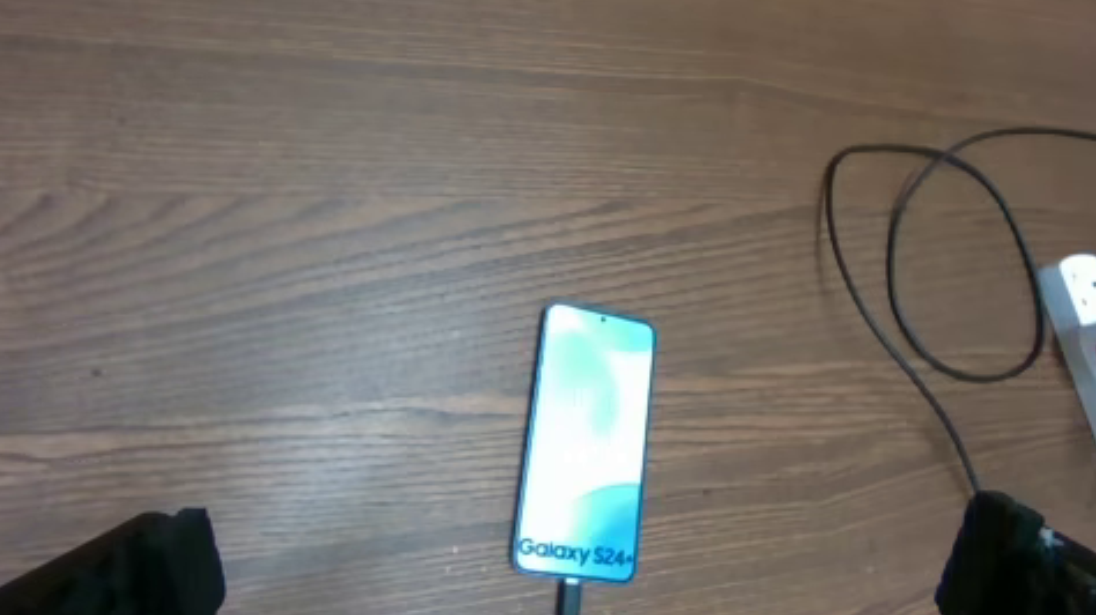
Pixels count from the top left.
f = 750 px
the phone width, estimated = 7.4 cm.
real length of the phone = 15.7 cm.
